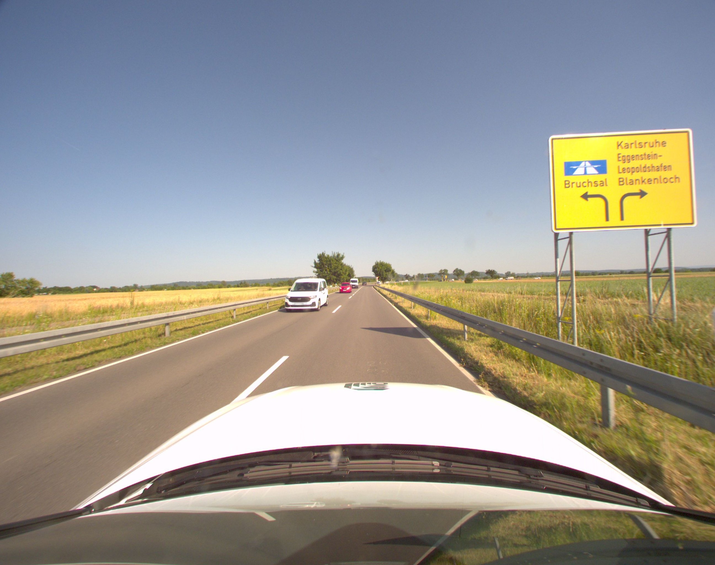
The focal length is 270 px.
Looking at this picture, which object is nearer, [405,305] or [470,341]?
[470,341]

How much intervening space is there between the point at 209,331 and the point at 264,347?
381 cm

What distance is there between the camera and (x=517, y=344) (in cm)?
417

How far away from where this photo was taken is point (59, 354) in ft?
21.0

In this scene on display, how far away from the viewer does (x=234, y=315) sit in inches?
501

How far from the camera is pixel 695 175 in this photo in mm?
4717

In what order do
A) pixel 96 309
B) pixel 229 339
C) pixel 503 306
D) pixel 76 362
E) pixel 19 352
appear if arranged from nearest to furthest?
pixel 19 352 < pixel 76 362 < pixel 229 339 < pixel 503 306 < pixel 96 309

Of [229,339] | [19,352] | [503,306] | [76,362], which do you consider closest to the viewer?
[19,352]

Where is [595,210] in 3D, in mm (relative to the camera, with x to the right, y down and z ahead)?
(4289, -1279, 4935)

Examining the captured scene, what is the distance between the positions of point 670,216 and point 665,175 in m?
0.74

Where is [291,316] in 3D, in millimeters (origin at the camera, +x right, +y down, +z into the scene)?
(-3277, 1621, 12388)

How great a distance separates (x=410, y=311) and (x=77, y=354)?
1113cm

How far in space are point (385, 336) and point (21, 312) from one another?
47.4 ft

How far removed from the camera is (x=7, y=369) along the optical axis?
5208 millimetres

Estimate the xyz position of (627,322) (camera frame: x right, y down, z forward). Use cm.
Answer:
(581, 91, 586)

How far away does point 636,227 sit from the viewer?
4.92m

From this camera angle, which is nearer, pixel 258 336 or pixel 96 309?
pixel 258 336

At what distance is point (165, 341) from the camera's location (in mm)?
7192

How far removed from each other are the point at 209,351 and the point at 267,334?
7.12ft

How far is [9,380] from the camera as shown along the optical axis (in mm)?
4344

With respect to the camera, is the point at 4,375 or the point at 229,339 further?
the point at 229,339

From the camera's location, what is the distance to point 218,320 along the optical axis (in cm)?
1101

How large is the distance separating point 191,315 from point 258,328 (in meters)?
2.13
